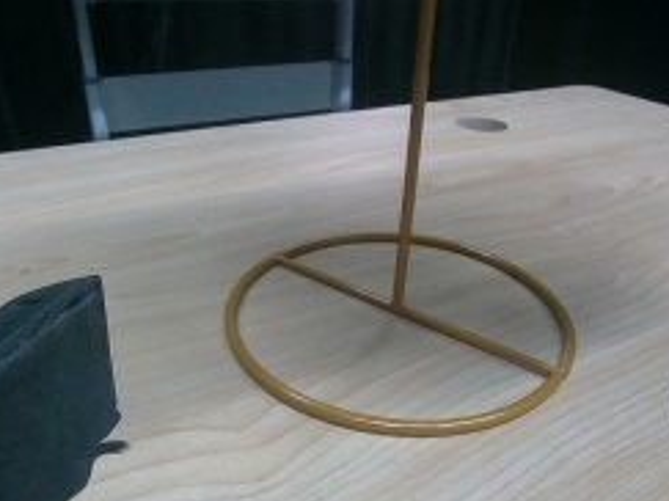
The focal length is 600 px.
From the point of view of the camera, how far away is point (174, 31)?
1923mm

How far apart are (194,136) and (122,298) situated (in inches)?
10.13

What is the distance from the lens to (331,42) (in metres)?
2.228

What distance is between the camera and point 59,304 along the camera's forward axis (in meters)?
0.079

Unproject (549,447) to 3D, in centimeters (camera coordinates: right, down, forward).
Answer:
(7.7, 7.1, 20.9)

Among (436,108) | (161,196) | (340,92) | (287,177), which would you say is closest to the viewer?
(161,196)

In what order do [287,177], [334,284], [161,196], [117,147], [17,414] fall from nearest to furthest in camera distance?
[17,414] → [334,284] → [161,196] → [287,177] → [117,147]

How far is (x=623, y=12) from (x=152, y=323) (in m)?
1.519

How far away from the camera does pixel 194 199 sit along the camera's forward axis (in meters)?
0.399

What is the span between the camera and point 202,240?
34.5 centimetres

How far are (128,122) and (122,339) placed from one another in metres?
1.599

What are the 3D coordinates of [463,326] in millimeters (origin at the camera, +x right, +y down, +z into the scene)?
(60, 35, 276)

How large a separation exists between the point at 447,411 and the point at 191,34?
1.953 metres

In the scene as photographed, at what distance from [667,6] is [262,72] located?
108.1 centimetres

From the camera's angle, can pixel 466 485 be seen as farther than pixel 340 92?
No

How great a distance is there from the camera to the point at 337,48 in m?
1.873

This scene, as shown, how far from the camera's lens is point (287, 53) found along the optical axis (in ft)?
7.073

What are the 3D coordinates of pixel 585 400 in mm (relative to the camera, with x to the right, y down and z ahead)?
(99, 60, 233)

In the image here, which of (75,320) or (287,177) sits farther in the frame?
(287,177)

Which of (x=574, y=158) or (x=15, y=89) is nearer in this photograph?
(x=574, y=158)

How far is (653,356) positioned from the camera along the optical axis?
260 mm

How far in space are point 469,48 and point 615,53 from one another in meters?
1.263

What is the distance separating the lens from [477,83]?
2.764 metres
